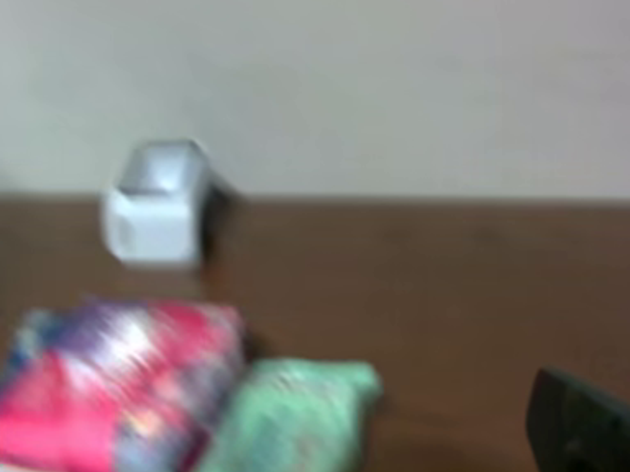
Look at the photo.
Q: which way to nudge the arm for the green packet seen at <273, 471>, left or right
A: right
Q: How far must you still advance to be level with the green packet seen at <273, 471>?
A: 0.117 meters
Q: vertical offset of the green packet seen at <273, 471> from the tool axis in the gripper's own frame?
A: down: 0.145 meters
